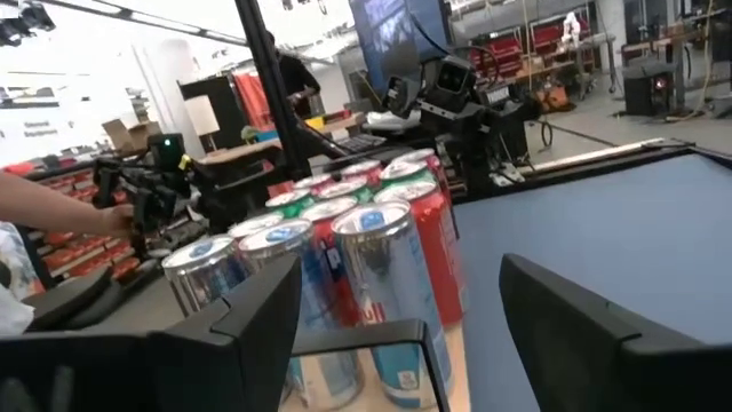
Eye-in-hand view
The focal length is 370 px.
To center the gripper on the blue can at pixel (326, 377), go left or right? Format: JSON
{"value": "left"}
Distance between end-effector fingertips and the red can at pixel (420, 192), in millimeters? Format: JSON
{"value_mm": 208}
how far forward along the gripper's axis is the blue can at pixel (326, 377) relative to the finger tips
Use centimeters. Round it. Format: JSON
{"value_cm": 9}
